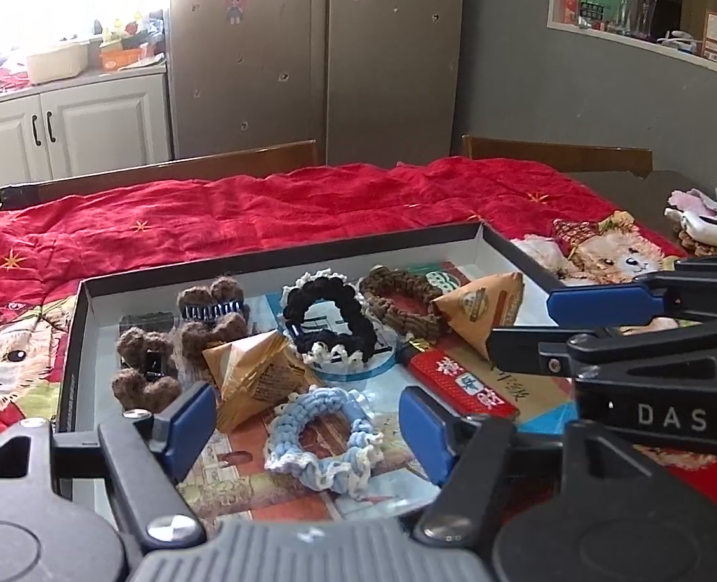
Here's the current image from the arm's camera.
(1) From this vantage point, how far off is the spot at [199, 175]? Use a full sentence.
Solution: Relative to the camera, the spot at [199, 175] sits at a depth of 24.5 inches.
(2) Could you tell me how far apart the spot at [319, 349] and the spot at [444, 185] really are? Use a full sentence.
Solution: Measured point to point, the spot at [319, 349] and the spot at [444, 185] are 14.1 inches apart.
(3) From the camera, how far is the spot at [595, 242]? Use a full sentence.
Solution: The picture puts the spot at [595, 242] at a depth of 18.1 inches.
